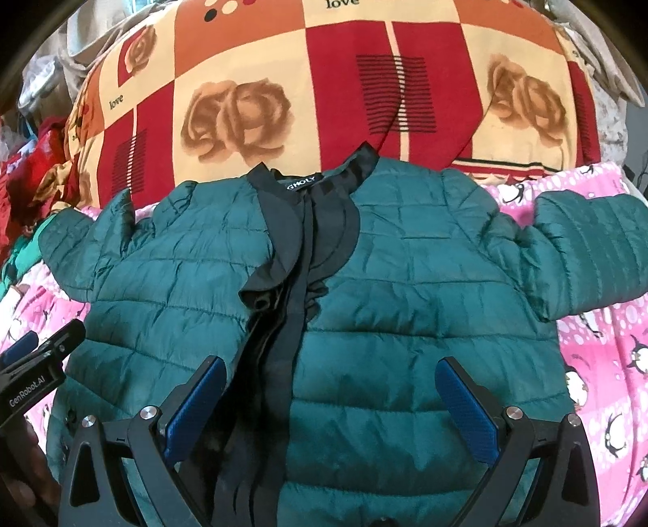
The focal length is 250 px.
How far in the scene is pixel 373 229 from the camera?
0.228 metres

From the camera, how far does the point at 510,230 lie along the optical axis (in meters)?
0.200

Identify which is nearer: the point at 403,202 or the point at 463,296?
the point at 463,296

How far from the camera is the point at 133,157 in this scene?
34.9 cm

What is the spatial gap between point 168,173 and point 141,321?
0.326m

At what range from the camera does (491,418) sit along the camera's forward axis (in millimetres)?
61

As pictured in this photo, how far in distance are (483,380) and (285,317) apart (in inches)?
5.36

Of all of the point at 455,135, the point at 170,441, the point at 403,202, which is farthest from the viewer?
the point at 455,135

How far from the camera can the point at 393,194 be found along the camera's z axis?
0.256 metres

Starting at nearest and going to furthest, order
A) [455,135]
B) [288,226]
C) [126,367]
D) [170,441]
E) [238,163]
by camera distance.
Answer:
[170,441], [126,367], [288,226], [455,135], [238,163]

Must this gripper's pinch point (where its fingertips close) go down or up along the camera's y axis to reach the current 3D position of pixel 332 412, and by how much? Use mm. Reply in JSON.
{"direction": "down", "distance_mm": 31}

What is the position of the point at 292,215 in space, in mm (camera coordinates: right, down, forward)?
(-34, -71, 236)

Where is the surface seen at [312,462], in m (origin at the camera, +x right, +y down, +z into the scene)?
(-0.007, 0.091, 0.107)

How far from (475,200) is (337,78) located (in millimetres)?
258

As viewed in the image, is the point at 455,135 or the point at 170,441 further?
the point at 455,135

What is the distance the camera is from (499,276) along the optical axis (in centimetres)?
17.2

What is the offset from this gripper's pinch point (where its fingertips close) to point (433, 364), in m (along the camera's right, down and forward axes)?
(0.064, 0.011, 0.009)

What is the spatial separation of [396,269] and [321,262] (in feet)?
0.199

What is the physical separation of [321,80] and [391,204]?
229mm

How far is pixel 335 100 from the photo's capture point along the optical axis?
0.287m

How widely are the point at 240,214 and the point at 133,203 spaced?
33.7cm

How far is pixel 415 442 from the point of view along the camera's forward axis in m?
0.109

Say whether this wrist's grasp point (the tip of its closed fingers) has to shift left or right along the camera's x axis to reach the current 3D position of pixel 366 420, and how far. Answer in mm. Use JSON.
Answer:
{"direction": "right", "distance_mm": 20}

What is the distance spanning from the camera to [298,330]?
0.515 ft

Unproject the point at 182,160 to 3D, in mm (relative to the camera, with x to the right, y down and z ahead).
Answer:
(-250, -219, 341)

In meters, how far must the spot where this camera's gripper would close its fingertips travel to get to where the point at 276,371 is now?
0.034
